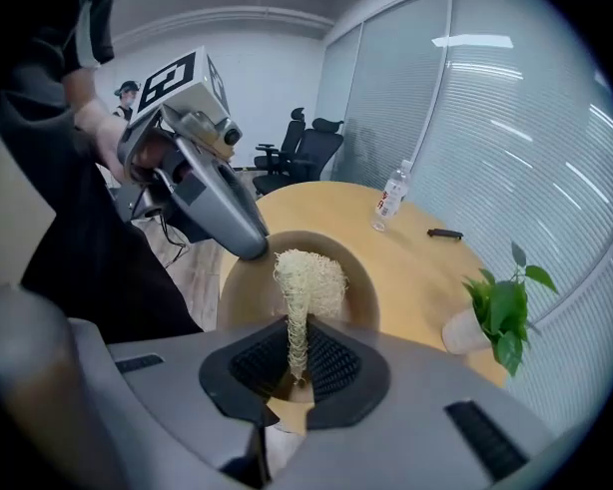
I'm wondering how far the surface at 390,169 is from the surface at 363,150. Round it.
17 inches

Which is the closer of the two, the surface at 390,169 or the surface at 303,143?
The surface at 390,169

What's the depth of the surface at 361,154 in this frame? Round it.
52 inches

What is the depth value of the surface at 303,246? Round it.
5 inches

